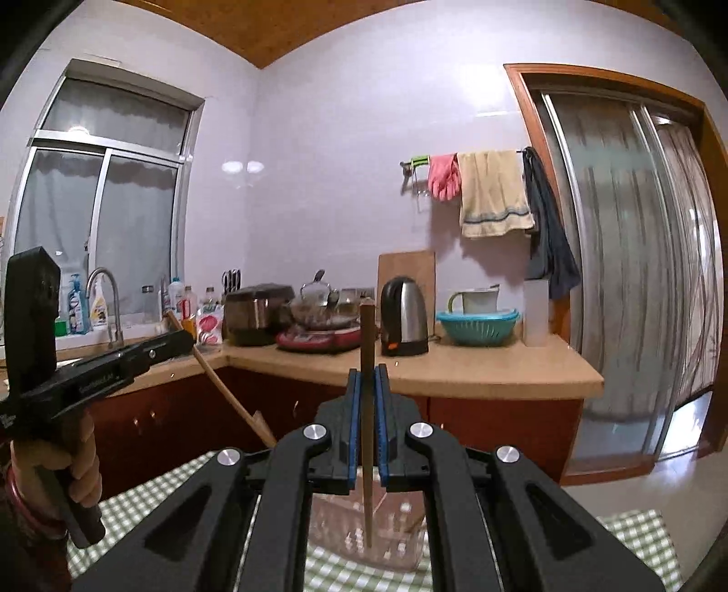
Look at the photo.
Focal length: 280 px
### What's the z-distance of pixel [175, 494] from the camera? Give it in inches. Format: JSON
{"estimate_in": 2}

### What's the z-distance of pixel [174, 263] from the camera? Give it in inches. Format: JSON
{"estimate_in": 52}

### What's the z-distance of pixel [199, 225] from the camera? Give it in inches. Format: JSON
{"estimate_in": 54}

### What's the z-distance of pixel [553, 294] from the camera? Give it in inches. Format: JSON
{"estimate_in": 34}

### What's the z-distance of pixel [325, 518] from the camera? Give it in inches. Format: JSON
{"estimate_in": 12}

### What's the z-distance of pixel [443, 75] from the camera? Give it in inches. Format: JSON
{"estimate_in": 40}

